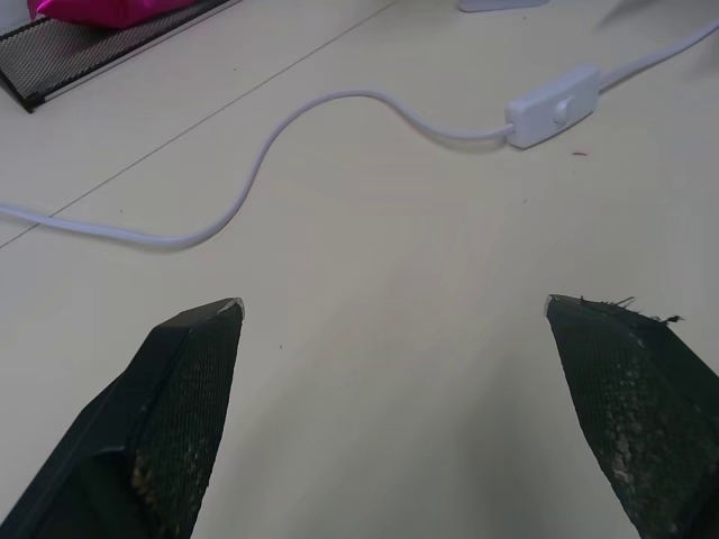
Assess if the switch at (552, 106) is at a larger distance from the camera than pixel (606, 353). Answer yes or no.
Yes.
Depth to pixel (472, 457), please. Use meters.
Looks like 0.128 meters.
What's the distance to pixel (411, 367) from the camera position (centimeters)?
Somewhere near 16.6 centimeters.
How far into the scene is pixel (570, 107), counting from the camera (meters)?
About 0.231 meters.
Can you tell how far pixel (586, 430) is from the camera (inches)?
Around 3.3 inches.
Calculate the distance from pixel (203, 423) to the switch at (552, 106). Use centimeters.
22.8 centimeters
